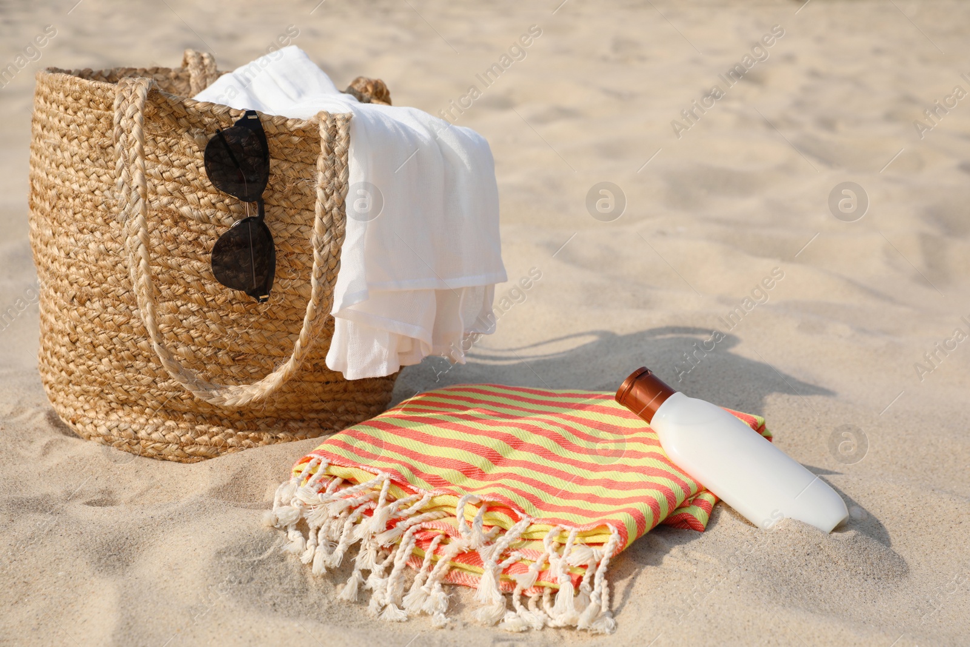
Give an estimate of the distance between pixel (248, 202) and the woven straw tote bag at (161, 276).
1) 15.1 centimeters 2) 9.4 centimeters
2

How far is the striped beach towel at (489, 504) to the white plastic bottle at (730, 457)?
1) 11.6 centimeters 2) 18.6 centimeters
2

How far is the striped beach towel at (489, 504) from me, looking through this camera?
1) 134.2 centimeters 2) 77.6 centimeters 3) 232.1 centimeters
2

